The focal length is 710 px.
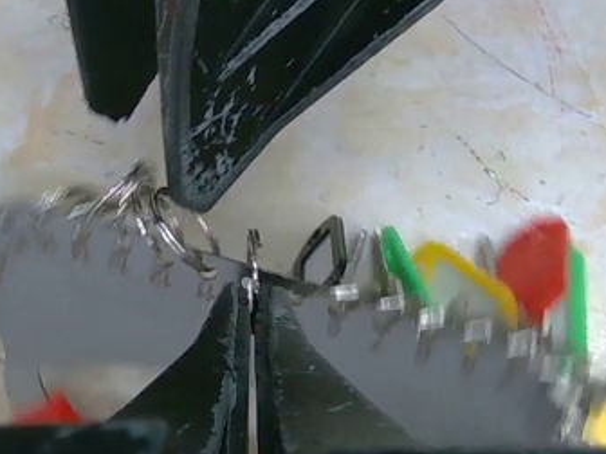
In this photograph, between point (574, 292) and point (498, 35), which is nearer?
point (574, 292)

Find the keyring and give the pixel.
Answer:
[139, 208]

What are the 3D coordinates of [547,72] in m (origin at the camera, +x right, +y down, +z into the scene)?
(0.087, -0.055, 0.257)

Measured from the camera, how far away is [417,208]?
23.6 centimetres

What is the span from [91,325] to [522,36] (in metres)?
0.191

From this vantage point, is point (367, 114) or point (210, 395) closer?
point (210, 395)

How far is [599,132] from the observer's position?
0.247 m

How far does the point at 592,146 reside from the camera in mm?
244

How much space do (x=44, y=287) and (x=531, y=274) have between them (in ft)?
0.476

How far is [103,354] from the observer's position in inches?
6.19

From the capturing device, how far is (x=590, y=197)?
0.237m

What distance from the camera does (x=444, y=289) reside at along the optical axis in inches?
8.67

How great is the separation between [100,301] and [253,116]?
0.054 m

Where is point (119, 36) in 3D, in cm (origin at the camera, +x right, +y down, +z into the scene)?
(-4.4, -4.5, 16.4)

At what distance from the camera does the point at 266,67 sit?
0.153 m

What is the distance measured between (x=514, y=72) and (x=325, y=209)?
87mm

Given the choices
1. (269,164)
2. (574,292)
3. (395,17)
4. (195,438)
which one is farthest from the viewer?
(269,164)

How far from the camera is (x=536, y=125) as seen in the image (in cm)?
24.8
